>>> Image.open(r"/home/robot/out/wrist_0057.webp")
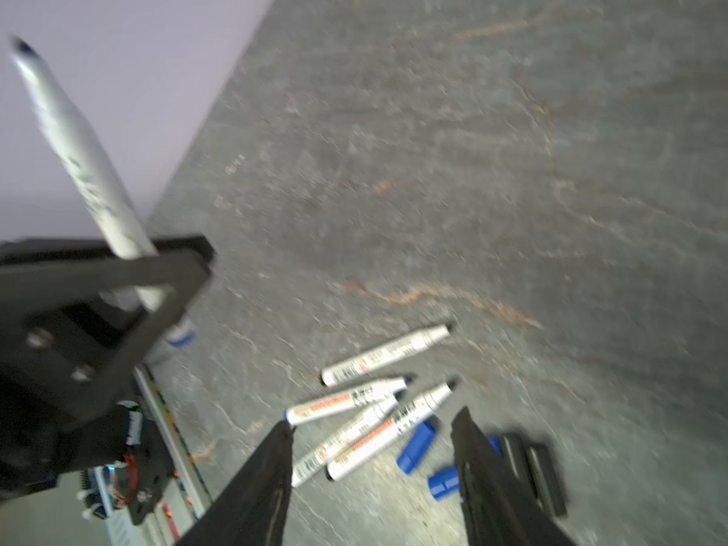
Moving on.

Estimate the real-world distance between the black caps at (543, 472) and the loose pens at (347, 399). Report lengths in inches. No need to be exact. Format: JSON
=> {"result_in": 6}
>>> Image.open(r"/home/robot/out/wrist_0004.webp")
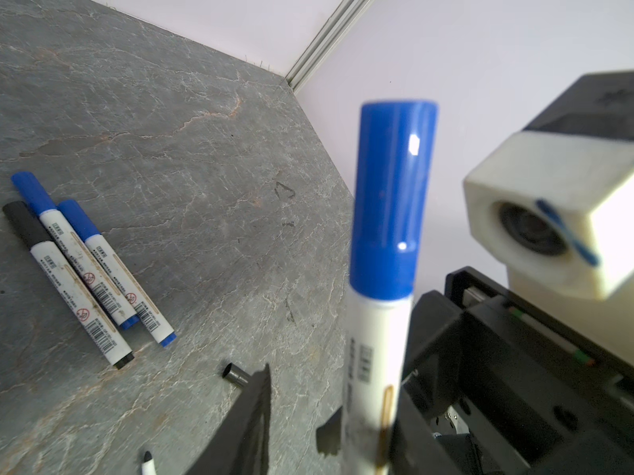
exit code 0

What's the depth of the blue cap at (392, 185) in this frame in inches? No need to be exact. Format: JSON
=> {"result_in": 2}
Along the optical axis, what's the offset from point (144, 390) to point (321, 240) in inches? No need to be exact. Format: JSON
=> {"result_in": 10}
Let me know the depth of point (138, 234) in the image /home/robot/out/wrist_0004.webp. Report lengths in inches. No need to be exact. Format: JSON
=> {"result_in": 10}
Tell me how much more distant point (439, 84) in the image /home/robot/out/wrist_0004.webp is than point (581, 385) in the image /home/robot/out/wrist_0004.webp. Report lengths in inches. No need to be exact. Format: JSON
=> {"result_in": 19}
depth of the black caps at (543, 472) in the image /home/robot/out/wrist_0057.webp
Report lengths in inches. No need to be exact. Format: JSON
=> {"result_in": 7}
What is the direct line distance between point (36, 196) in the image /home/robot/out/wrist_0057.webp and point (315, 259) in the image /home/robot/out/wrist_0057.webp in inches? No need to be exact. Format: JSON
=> {"result_in": 19}
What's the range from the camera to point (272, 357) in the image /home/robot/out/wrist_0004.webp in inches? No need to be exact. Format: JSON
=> {"result_in": 12}
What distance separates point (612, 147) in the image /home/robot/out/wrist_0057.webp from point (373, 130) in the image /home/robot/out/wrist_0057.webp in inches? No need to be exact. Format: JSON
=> {"result_in": 9}
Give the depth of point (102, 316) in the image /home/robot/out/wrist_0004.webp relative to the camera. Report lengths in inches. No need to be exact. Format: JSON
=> {"result_in": 8}
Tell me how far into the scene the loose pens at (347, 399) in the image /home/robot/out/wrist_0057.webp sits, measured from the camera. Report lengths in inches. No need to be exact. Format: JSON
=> {"result_in": 10}
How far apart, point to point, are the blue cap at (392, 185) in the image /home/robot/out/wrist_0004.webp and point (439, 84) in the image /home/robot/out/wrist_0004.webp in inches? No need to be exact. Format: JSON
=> {"result_in": 26}
